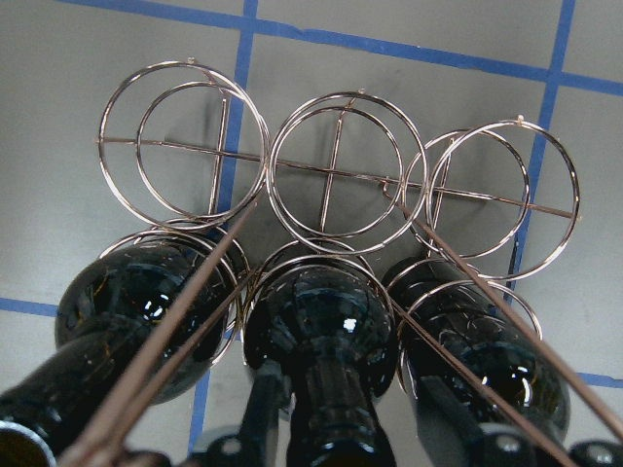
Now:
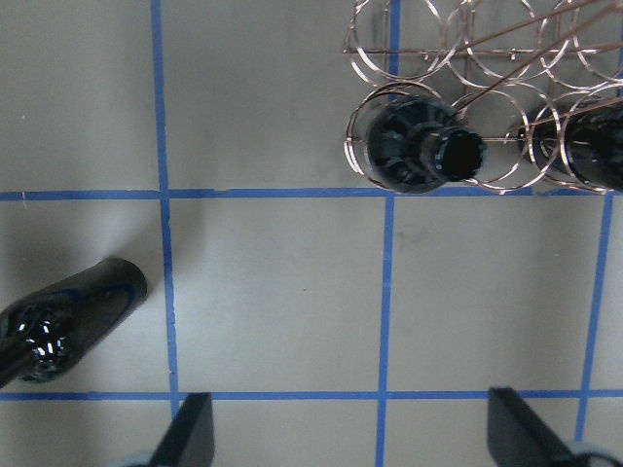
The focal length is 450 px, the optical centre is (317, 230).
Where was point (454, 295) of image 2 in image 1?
out of view
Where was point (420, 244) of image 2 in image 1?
[242, 402]
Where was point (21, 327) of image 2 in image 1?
out of view
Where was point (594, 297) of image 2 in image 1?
out of view
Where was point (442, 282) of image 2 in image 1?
hidden
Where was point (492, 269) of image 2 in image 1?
hidden
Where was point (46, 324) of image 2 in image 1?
out of view
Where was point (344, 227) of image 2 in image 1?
hidden
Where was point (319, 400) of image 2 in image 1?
out of view
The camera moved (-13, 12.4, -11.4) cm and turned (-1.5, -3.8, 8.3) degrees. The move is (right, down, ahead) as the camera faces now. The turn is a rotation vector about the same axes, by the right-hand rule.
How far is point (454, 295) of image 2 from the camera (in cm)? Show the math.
Match in image 1: out of view, so can't triangulate
Depth by eye ~ 50.5 cm
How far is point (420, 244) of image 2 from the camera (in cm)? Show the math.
Match in image 1: (242, 402)
Lens distortion: small
With the camera's turn undone = (242, 402) rotated by (1.5, 3.8, -8.3) degrees = (297, 394)
Disparity in y = 394 - 244 = 150 px
Pixels from centre = 394 - 230 = 164 px
Depth = (focal length * move down - pixels from centre * move ahead) / disparity = (450 * 12.4 - 164 * (-11.4)) / 150 = (5580 - (-1869.6)) / 150 = 7449.6 / 150 = 49.7 cm
